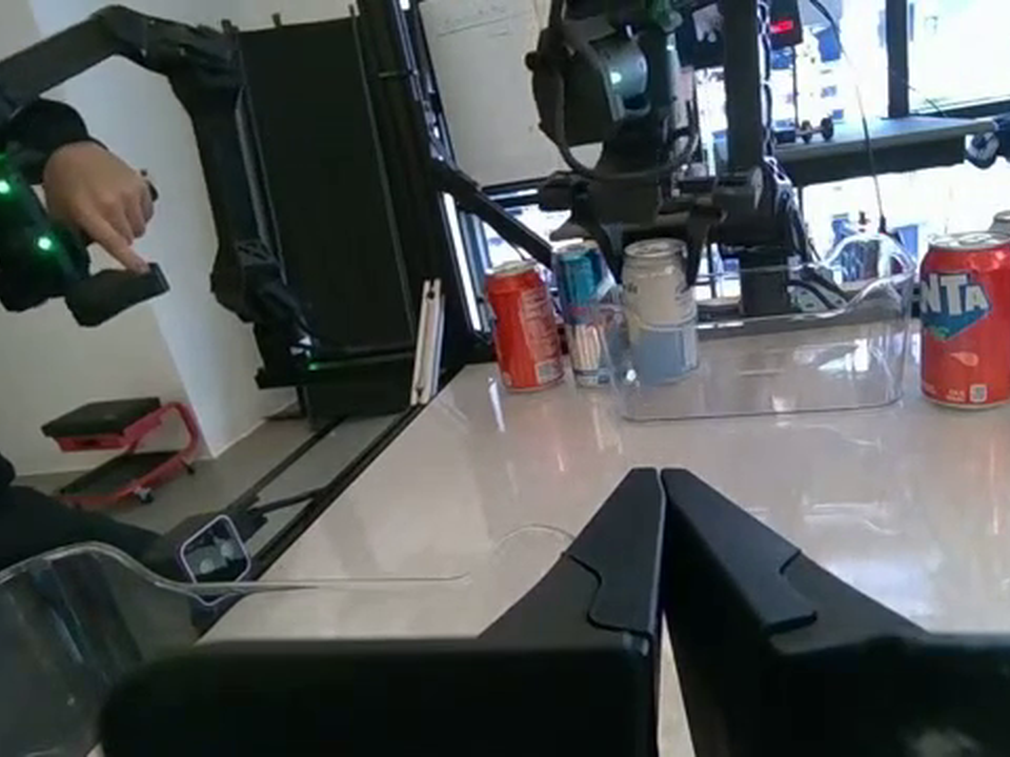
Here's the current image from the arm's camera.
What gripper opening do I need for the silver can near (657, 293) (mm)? About 60 mm.
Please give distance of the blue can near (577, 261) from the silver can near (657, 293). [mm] About 119 mm.
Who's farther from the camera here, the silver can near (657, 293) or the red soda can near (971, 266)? The silver can.
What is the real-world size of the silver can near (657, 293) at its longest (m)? About 0.122 m.
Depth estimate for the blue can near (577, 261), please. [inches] About 25.8 in.
